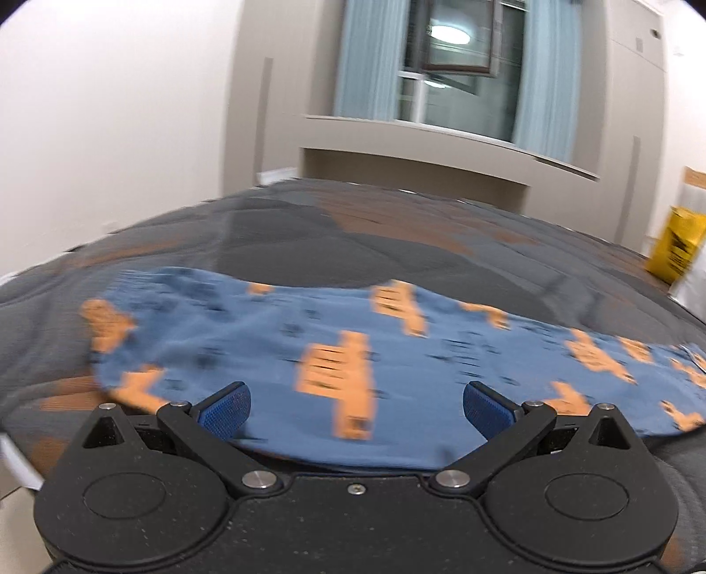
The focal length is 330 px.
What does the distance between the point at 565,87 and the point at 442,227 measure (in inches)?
81.81

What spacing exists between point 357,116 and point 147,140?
1374 mm

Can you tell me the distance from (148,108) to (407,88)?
1759mm

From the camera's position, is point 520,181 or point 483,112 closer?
point 520,181

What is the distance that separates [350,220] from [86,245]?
0.50 m

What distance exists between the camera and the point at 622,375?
230 millimetres

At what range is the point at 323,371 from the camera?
0.646ft

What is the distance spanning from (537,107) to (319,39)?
1.50 metres

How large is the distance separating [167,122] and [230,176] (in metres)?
0.63

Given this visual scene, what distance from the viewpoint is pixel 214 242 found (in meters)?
0.44

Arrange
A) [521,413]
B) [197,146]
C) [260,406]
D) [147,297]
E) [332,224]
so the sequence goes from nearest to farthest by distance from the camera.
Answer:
[521,413], [260,406], [147,297], [332,224], [197,146]

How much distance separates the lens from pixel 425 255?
0.49 metres

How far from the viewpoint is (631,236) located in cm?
156.6

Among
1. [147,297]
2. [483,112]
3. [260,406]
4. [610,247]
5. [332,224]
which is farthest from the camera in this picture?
[483,112]

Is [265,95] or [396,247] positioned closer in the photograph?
[396,247]

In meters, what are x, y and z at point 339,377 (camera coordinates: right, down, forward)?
(-0.012, 0.043, 0.194)

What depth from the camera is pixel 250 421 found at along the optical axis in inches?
5.93

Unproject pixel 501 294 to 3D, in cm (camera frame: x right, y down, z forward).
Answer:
(17.7, -1.3, 38.4)

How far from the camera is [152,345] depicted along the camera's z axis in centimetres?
17.8

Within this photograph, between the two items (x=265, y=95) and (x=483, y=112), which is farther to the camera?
(x=483, y=112)

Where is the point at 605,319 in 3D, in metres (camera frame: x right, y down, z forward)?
(0.341, 0.020, 0.365)

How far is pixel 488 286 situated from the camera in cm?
40.8

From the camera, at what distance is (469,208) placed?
1120 mm
